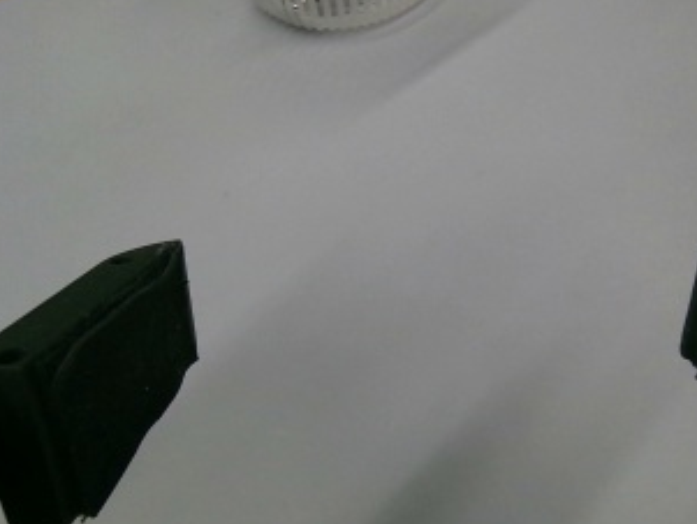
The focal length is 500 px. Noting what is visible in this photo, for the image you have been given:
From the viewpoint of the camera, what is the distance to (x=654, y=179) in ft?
0.661

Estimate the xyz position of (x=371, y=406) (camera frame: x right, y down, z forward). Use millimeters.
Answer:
(8, 47, 163)

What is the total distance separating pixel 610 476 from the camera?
0.144 metres

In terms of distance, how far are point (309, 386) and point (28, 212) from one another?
0.479 feet

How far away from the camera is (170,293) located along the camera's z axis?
0.088 metres

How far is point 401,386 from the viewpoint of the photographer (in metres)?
0.166

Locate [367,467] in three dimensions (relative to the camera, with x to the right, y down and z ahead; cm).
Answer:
(0.6, 6.3, 15.4)

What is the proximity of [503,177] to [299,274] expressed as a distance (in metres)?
0.096

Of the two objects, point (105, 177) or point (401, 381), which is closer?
point (401, 381)

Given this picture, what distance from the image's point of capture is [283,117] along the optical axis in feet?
0.794

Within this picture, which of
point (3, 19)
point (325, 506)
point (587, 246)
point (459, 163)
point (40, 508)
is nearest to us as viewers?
point (40, 508)

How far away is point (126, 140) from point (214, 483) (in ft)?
0.533

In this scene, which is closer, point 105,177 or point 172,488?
point 172,488

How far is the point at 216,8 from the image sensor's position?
30.0 cm

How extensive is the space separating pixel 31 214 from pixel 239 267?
0.096 m

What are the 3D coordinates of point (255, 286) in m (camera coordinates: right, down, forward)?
(-0.034, 0.009, 0.193)

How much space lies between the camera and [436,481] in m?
0.149

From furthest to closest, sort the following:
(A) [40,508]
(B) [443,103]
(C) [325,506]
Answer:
(B) [443,103], (C) [325,506], (A) [40,508]

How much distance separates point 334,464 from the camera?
15.5 centimetres

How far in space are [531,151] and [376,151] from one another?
69mm

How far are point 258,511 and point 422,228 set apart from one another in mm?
114

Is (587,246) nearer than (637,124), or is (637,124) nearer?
(587,246)

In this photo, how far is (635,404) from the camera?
0.154m
